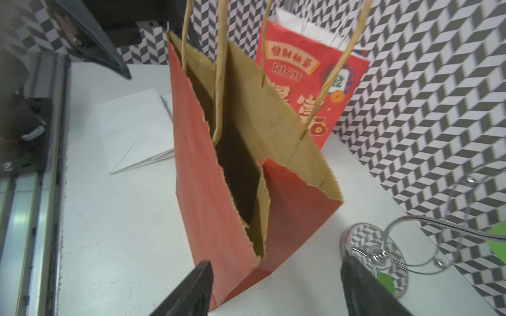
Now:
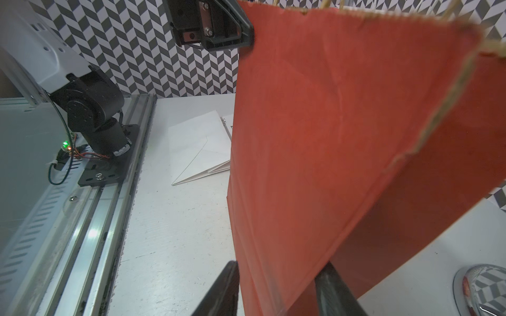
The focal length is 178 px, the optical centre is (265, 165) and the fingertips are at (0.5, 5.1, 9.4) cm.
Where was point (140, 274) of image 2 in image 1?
[88, 263]
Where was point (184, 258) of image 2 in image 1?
[134, 243]
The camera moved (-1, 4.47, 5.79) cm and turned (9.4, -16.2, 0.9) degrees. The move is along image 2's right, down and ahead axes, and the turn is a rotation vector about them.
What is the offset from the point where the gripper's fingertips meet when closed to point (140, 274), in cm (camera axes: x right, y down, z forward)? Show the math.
Same point in image 1: (88, 263)
Lens distortion: small
Corrected for the turn = (88, 263) rotated by (-9.4, 16.2, -0.9) degrees = (158, 281)
Parallax in x = 158 - 140 = 18 px
Pixels from centre = 158 - 265 = -107 px
Depth = (focal length * move right - pixels from centre * move ahead) / parallax = (178 * (-1) - (-107) * 5.79) / 18 = (-178 - (-619.53)) / 18 = 441.53 / 18 = 24.5 cm
Right of the camera: about -17.3 cm
Down from the camera: about 14.1 cm
Offset = (right, down, depth) - fingertips = (-17.3, 14.1, 24.5) - (0.5, 5.1, 9.4) = (-17.8, 9.0, 15.1) cm
Would closing now pinch that exact spot? no
